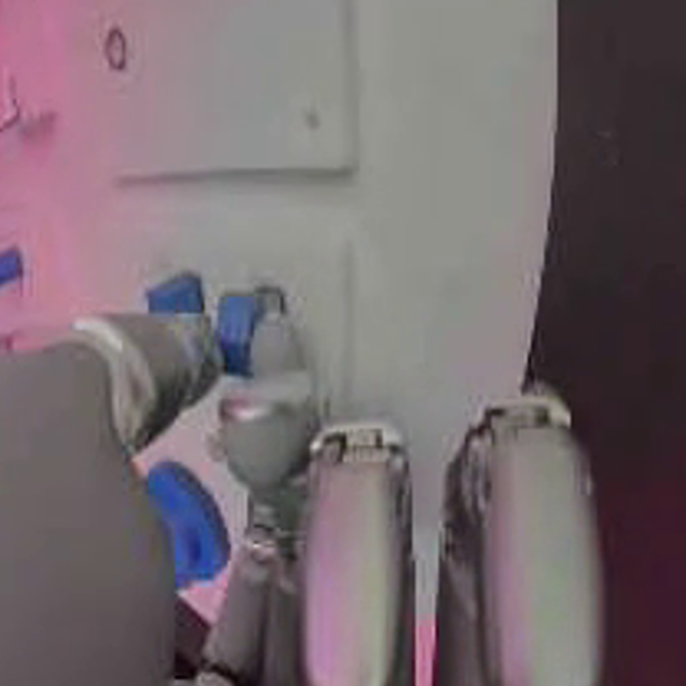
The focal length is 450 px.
- Is the surface at x=295, y=245 in excess of 100mm from the lens?
- Yes
- What's the range from the camera to the surface at x=4, y=61 in mm?
- 156mm
- Determine whether the surface at x=235, y=232 is located at a distance greater than 300mm from the camera.
- No
- Is the surface at x=18, y=199 farther from the camera than the surface at x=110, y=156, or is it the other way around?
- The surface at x=18, y=199
- How far back from the lens is the surface at x=186, y=229 in mm?
- 158mm
- How far off is the surface at x=367, y=252 from whoever took this picture in mm?
- 132mm
- The surface at x=295, y=245 from the surface at x=4, y=61, distance in mm?
- 161mm
